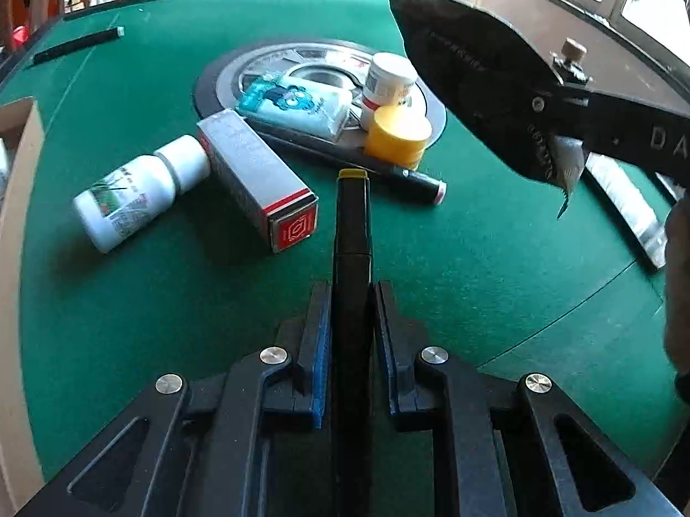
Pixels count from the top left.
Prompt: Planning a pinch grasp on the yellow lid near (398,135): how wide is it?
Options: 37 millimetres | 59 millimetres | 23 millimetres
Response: 37 millimetres

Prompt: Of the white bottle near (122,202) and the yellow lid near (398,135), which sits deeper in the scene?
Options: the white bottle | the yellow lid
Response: the yellow lid

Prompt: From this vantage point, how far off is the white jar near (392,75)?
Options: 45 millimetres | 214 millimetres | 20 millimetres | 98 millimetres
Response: 214 millimetres

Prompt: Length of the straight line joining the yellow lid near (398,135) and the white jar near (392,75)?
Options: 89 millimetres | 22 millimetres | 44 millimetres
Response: 44 millimetres

